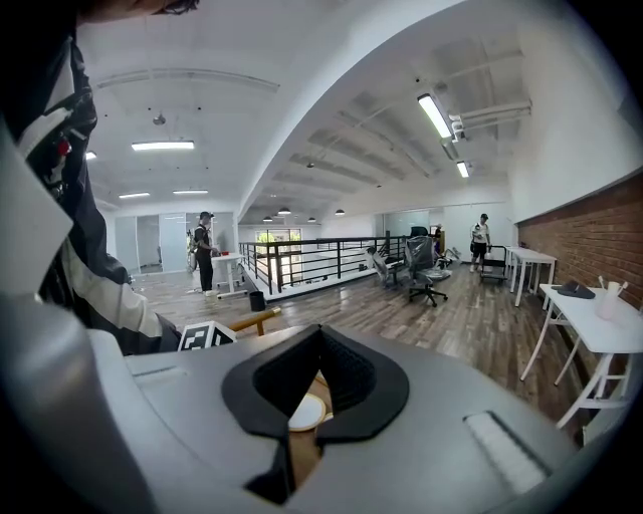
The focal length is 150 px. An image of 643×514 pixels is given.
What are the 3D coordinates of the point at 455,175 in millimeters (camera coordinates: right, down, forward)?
(4545, -2573, 3823)

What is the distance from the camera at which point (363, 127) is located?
8.472 ft

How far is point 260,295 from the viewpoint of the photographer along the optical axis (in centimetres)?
215.2

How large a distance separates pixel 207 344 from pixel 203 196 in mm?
6761

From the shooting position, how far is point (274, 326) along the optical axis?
172.0 cm

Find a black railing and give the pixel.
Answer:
[300, 263]

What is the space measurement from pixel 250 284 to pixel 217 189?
4412 mm

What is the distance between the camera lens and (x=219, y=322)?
1.731m

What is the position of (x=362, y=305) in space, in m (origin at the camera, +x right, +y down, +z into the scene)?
(0.624, 0.845, 2.216)

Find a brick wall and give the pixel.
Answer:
(604, 235)

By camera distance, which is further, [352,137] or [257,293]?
[352,137]

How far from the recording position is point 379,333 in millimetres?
1489

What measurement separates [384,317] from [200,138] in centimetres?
523.2

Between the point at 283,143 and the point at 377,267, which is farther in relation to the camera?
the point at 377,267

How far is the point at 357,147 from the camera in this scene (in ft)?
12.019

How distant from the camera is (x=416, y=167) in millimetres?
4147

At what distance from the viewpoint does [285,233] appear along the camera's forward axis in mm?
5604

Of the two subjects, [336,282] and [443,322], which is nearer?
[443,322]

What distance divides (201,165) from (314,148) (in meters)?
3.628
